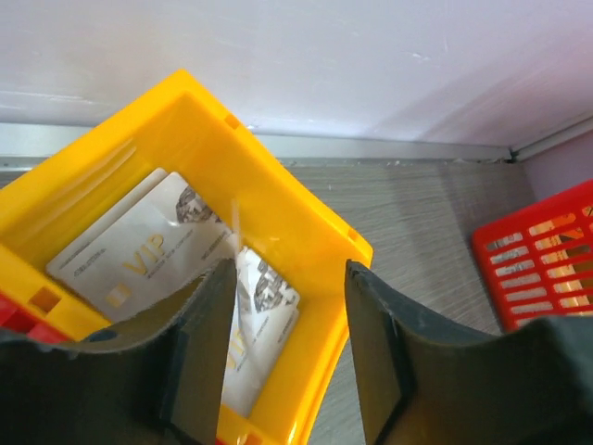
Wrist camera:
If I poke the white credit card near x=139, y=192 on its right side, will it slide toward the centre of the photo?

no

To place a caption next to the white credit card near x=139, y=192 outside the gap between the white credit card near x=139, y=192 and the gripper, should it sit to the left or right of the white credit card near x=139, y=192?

left

